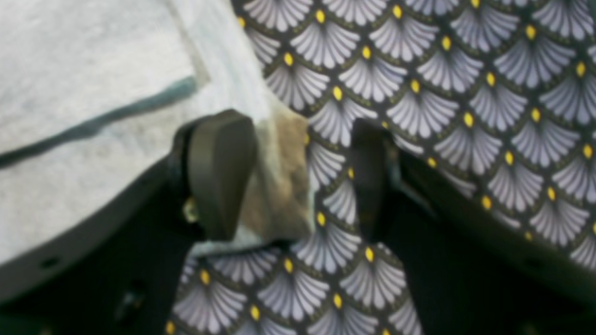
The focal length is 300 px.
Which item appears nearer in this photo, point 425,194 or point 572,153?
point 425,194

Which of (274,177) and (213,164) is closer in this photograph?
(213,164)

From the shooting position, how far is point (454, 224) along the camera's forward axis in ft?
0.21

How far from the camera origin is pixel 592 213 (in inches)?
6.01

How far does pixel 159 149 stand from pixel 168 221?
0.06 m

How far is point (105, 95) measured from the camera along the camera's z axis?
12.5cm

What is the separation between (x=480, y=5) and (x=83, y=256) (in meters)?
0.19

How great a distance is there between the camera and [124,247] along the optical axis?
0.209 ft

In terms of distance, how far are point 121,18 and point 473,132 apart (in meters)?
0.17

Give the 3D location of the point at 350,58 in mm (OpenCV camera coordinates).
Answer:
(25, -53, 145)

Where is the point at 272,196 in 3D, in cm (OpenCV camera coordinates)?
(-1.2, 1.3, 13.8)

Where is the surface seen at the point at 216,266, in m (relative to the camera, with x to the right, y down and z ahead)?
(-0.039, 0.047, 0.144)

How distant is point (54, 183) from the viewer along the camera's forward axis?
5.11 inches

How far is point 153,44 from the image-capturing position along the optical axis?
0.419 ft

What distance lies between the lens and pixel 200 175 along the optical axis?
78 millimetres

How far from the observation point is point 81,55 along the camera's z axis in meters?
0.12

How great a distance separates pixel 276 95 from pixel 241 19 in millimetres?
40

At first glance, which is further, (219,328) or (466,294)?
(219,328)

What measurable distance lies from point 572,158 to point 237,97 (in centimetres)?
17.2

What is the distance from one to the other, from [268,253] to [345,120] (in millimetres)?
75

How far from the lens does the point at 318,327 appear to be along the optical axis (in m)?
0.14
